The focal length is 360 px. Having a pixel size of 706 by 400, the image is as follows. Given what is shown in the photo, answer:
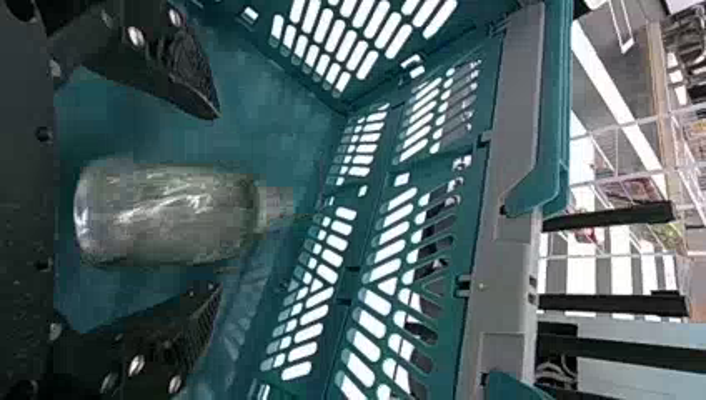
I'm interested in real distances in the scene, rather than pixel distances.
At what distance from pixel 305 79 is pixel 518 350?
328 mm

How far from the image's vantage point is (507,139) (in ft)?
0.69

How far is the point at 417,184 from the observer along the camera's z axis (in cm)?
25.9

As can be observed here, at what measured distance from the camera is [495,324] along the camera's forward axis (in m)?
0.16

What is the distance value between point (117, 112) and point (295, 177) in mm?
161

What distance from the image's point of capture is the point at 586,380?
158.4cm

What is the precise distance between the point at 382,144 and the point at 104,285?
241mm

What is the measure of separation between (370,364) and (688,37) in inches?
286.71

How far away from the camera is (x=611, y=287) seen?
9.713 feet

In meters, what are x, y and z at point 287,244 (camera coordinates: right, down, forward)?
(-0.069, 0.045, 0.352)

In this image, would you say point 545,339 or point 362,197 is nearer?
point 362,197

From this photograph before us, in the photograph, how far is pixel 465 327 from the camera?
17.6 centimetres

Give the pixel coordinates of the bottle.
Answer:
[167, 215]

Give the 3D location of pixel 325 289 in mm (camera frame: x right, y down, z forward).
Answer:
(-25, 70, 279)

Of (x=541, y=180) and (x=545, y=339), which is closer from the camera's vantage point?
(x=541, y=180)

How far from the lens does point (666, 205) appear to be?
60.0 centimetres

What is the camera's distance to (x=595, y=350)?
3.094 ft

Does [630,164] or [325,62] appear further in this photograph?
[630,164]
